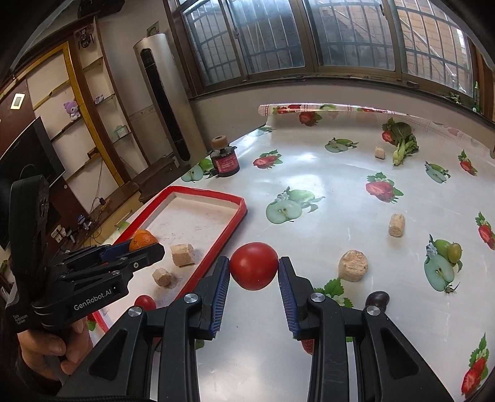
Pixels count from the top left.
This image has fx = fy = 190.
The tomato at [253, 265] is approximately 3 cm in width.
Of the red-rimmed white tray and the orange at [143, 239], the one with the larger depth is the red-rimmed white tray.
